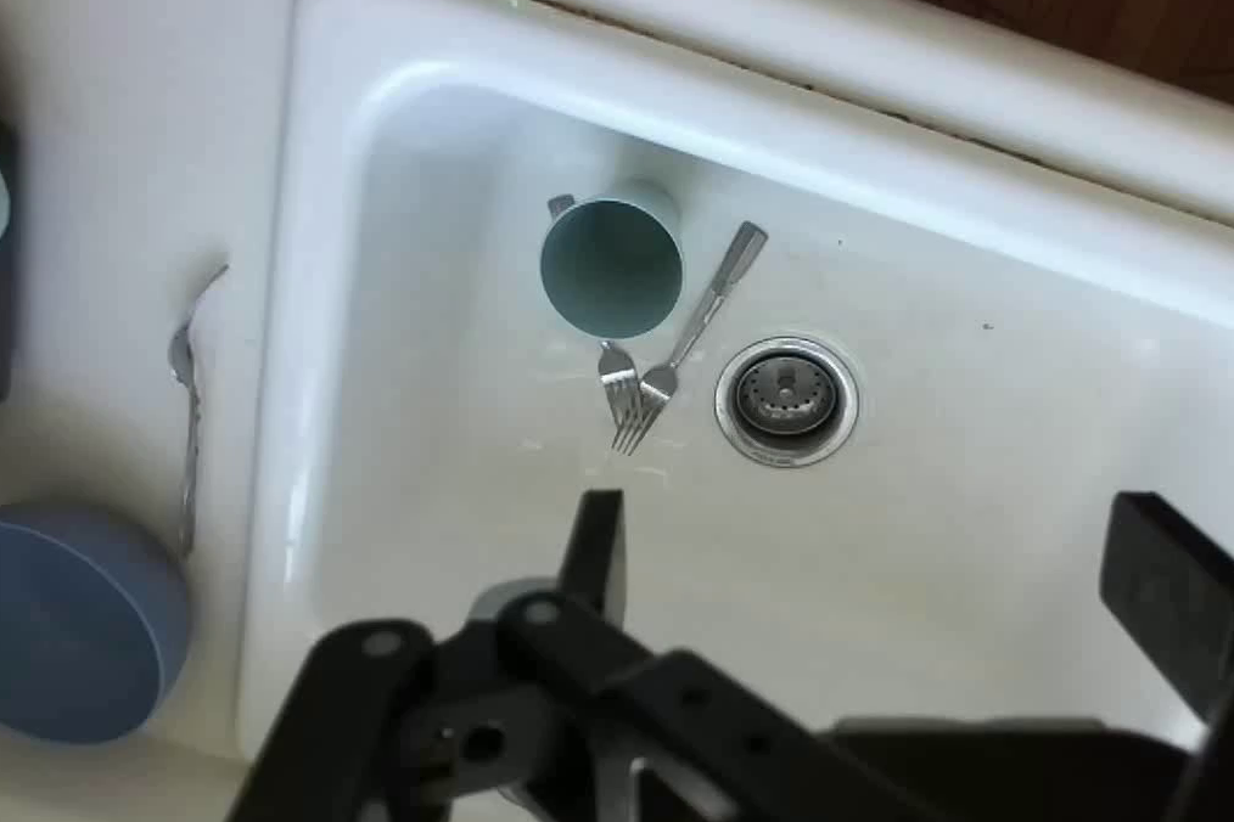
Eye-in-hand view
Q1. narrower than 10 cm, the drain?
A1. yes

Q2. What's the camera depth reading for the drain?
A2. 55.1 cm

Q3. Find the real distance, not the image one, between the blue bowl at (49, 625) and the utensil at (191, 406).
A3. 21.6 cm

